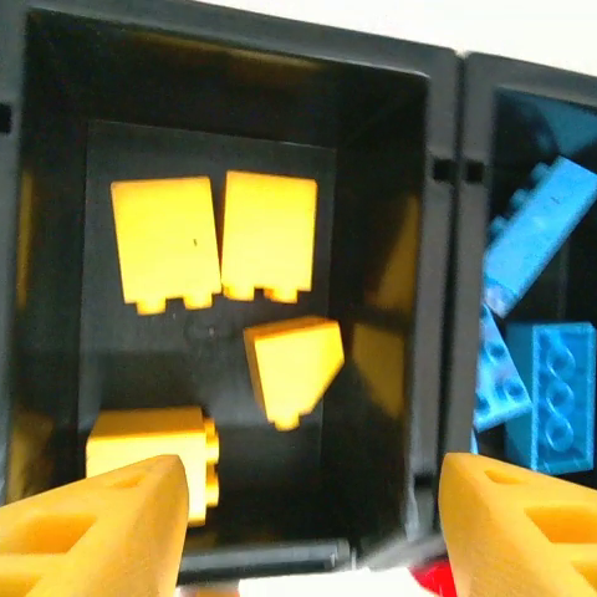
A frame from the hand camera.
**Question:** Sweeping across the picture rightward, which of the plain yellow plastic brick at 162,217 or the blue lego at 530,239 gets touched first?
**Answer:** the plain yellow plastic brick

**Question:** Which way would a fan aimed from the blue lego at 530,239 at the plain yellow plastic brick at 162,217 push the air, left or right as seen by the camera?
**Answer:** left

